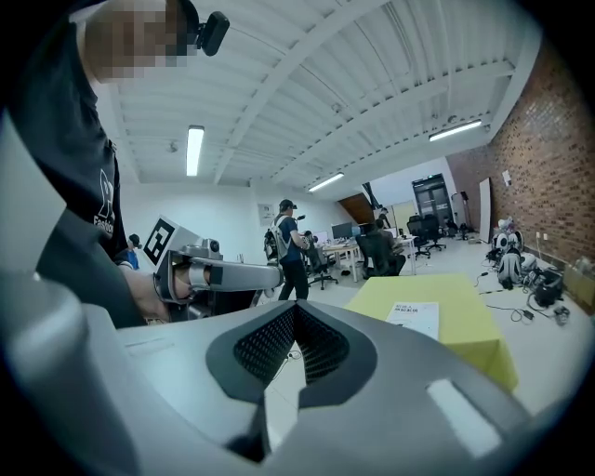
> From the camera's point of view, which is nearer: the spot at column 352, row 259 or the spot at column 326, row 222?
spot at column 352, row 259
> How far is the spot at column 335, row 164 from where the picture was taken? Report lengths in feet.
11.6
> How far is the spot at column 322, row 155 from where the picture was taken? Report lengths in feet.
10.1
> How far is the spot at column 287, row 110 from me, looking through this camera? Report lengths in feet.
5.4
